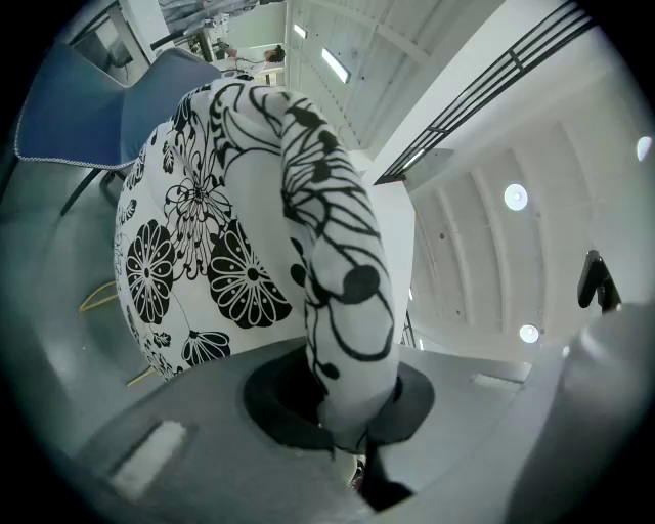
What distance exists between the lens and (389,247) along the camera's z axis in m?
2.931

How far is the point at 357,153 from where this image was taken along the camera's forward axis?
6.353ft

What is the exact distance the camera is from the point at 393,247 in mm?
2958

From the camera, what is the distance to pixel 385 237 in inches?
114.95
